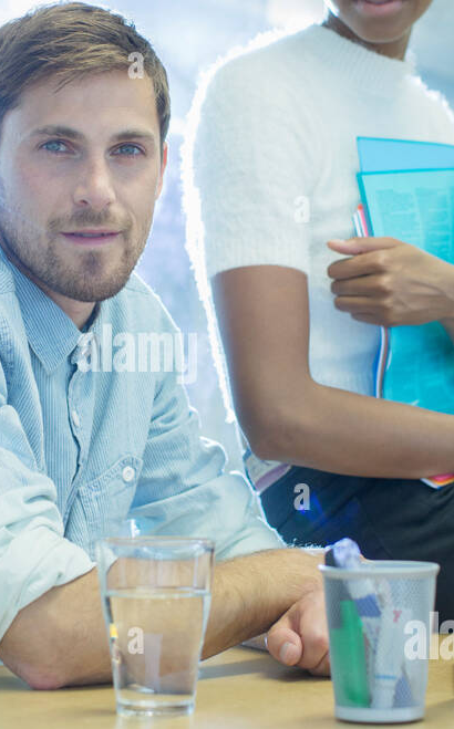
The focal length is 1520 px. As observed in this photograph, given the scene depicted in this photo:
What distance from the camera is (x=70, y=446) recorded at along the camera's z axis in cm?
149

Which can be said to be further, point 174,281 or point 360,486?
point 174,281

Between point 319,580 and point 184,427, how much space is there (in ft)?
1.28

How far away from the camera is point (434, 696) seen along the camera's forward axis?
43.7 inches

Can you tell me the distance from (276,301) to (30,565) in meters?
0.60

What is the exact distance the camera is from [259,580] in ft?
4.24

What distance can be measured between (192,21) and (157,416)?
16.5 feet

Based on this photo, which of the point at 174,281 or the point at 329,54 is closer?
the point at 329,54

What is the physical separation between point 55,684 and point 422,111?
107 cm

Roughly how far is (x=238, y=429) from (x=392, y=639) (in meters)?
0.86

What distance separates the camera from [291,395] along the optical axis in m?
1.66

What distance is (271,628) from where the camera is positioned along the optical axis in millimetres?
1258

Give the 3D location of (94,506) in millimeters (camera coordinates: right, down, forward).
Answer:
(-134, 144, 1535)

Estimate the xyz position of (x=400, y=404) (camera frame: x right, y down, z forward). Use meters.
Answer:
(0.19, 0.04, 1.69)

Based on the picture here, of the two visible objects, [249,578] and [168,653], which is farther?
[249,578]

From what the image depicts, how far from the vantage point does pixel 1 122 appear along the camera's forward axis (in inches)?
61.2

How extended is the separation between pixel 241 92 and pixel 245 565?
2.22 ft

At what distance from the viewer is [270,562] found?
1.33 m

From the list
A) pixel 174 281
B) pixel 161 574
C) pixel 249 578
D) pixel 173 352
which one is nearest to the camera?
pixel 161 574

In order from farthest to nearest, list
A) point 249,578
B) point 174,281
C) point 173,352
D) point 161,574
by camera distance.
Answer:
point 174,281
point 173,352
point 249,578
point 161,574

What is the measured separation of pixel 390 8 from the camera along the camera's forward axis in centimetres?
184

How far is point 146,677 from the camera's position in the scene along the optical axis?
3.31 ft

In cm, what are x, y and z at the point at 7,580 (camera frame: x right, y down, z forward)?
(-17, 17, 116)
